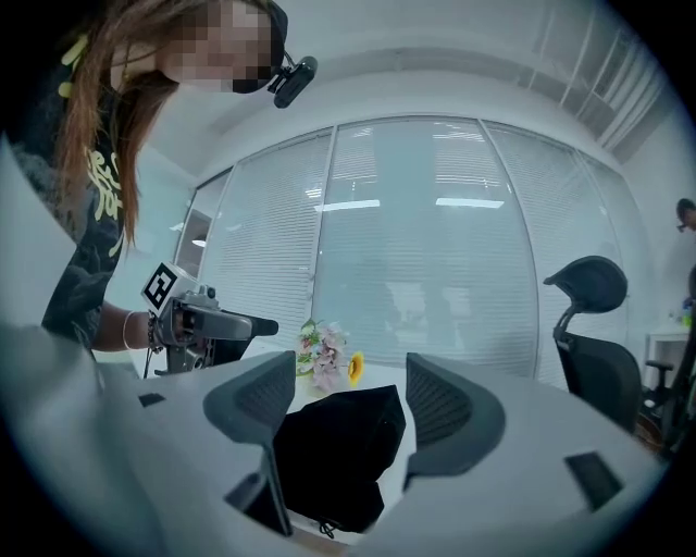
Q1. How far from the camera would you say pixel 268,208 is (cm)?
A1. about 102.3 cm

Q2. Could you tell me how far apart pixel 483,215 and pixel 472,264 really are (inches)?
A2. about 10.6 in

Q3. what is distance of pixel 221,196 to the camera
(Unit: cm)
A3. about 122.9 cm

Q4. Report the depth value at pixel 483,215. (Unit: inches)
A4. about 25.5 in

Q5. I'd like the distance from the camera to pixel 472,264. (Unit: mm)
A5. about 625 mm

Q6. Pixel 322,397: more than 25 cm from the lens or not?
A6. yes

